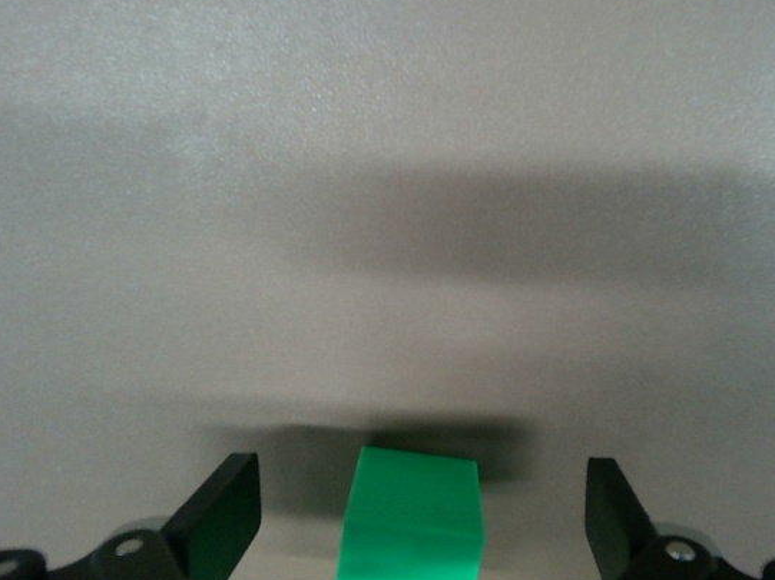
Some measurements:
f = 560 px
The green cube at (410, 534) sits 3.7 centimetres from the gripper's fingertips.
